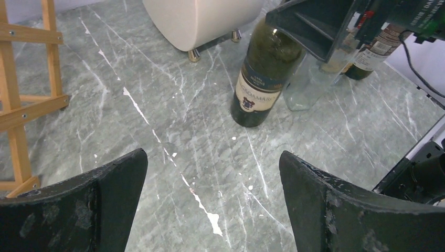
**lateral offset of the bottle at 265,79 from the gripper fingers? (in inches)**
Around 2.5 inches right.

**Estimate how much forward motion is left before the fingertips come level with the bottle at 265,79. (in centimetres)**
Roughly 16.9 centimetres ahead of the tips.

